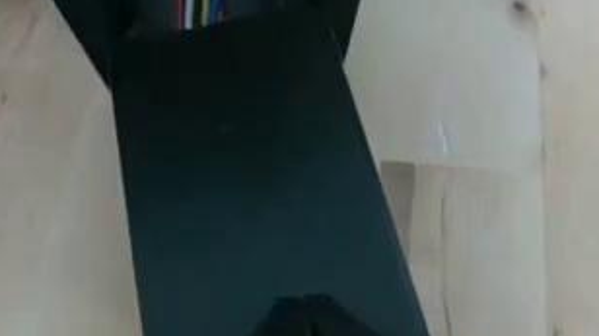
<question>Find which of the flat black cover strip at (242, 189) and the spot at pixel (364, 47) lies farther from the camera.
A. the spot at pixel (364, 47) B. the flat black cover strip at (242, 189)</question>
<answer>A. the spot at pixel (364, 47)</answer>
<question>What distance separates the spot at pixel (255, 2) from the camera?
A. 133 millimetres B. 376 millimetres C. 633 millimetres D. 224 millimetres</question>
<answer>A. 133 millimetres</answer>
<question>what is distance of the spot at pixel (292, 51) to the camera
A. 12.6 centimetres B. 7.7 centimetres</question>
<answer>A. 12.6 centimetres</answer>
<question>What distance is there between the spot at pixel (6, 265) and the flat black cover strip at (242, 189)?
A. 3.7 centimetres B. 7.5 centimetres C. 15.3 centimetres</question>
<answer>B. 7.5 centimetres</answer>
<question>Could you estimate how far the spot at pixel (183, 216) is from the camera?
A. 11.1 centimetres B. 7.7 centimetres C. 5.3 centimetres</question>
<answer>A. 11.1 centimetres</answer>
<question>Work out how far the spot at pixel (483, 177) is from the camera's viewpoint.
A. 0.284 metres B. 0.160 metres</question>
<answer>B. 0.160 metres</answer>
